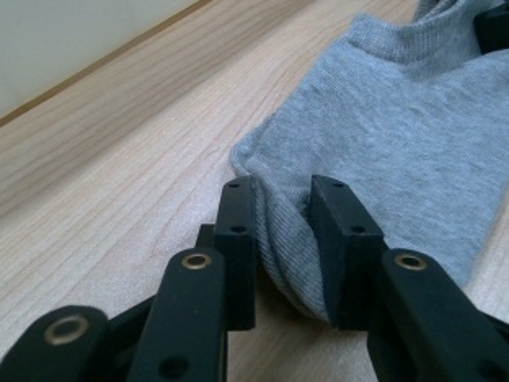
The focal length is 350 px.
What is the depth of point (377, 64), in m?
0.133
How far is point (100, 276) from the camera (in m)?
0.106
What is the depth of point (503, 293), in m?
0.103
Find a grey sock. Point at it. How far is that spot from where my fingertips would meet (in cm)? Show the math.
Where the fingertips would meet: pixel (280, 206), depth ≈ 11.2 cm
Grey sock: pixel (410, 116), depth ≈ 12.4 cm
Ahead = object depth - fingertip depth = 12.4 - 11.2 = 1.2 cm
Right of the fingertips ≈ 4.7 cm
Down from the fingertips ≈ -3.1 cm
Straight-line distance = √(ahead² + right² + down²) = √(1.2² + 4.7² + (-3.1)²) = 5.8 cm
